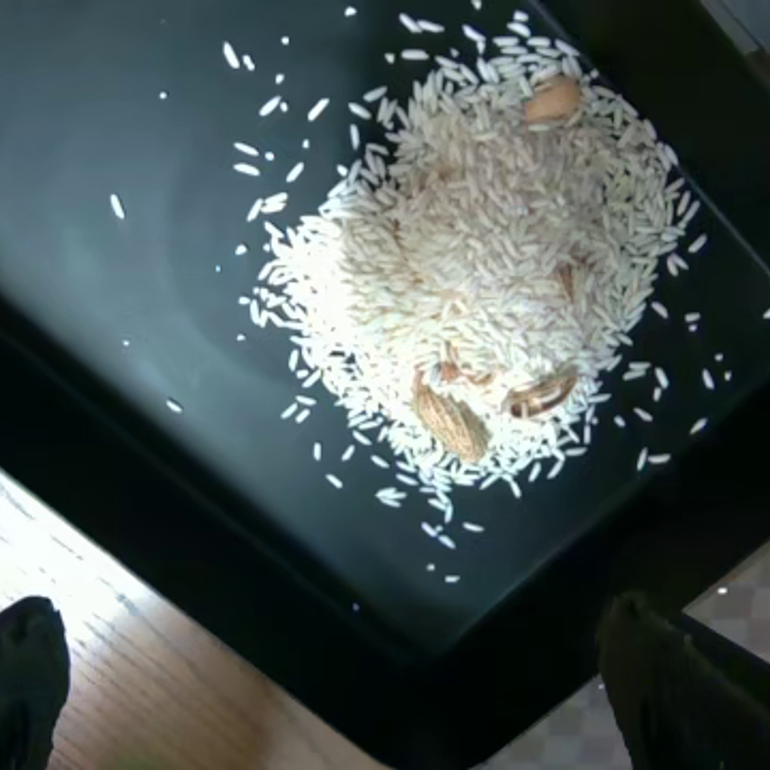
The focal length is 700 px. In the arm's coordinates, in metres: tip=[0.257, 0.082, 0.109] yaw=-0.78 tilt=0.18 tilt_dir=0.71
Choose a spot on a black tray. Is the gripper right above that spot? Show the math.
Black tray: at (424, 681)
Spot straight below the gripper: (320, 393)
Gap right in the picture: about 0.036 m
Gap up in the picture: about -0.100 m
Picture right, in the arm's axes = (cos(yaw), sin(yaw)) = (cos(-0.78), sin(-0.78)) = (0.711, -0.703)
Picture up, in the arm's axes = (-sin(yaw), cos(yaw)) = (0.703, 0.711)
Move = gap right * picture right + gap up * picture up = 0.036 * (0.711, -0.703) + (-0.100) * (0.703, 0.711) = (-0.045, -0.096) m
Goal = tip + move = (0.257, 0.082) + (-0.045, -0.096) = (0.212, -0.014) m
Length of the move = sqrt((-0.045)^2 + (-0.096)^2) = 0.106 m
Lined up (within 0.02 m)? 0.106 >= 0.02, so no
